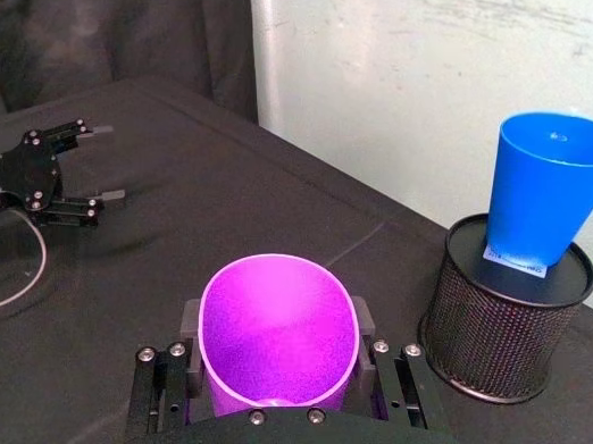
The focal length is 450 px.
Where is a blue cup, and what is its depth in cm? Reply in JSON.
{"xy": [550, 182], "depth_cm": 23.8}
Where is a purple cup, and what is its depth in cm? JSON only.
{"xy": [277, 325], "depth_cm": 17.1}
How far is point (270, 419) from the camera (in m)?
0.111
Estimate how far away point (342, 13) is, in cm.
82.1
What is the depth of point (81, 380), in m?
0.338
